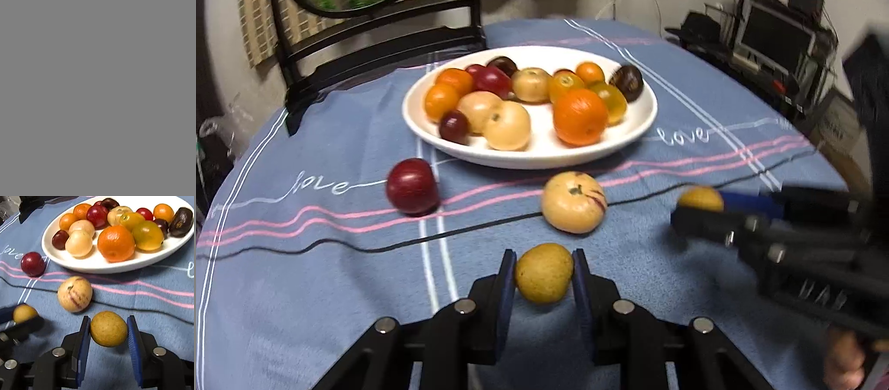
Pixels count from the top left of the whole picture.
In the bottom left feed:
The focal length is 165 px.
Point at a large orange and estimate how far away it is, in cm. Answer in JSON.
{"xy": [116, 243], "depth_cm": 18.5}
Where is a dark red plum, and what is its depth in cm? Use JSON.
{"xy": [32, 264], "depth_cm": 22.9}
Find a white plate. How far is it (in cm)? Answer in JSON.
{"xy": [152, 256], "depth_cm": 16.4}
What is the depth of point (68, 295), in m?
0.17
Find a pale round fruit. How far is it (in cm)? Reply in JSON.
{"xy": [75, 294], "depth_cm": 16.5}
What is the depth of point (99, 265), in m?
0.17
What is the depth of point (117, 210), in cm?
25.8
